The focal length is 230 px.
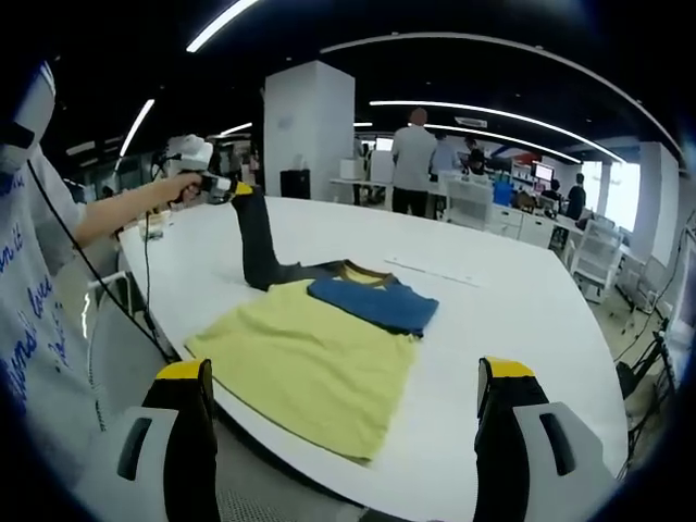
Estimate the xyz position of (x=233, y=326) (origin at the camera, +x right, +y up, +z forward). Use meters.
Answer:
(-0.214, -0.126, 0.395)

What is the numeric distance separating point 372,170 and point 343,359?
8.404ft

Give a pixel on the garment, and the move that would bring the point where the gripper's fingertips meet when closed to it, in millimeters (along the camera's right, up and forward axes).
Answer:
(315, 363), offset (-57, -107, 210)

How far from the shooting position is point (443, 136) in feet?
16.83

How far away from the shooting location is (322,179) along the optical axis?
3105mm

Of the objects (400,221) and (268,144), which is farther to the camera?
(268,144)

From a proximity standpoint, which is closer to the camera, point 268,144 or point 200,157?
point 200,157

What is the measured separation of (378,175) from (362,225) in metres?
1.81

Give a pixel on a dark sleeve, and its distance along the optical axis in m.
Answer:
(258,252), 0.514 m

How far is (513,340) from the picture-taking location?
0.35 meters

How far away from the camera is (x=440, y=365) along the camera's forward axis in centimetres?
32.8

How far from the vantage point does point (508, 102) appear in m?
2.92

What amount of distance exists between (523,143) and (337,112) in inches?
196.75

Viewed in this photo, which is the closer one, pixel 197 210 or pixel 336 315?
pixel 336 315

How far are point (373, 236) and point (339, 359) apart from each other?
60.1 cm

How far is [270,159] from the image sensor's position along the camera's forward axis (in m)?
3.16

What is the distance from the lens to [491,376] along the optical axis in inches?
3.04

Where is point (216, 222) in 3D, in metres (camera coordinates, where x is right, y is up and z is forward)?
(-0.683, 0.210, 1.087)

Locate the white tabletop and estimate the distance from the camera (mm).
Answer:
(522, 317), 418 mm

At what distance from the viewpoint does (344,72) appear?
8.980 feet
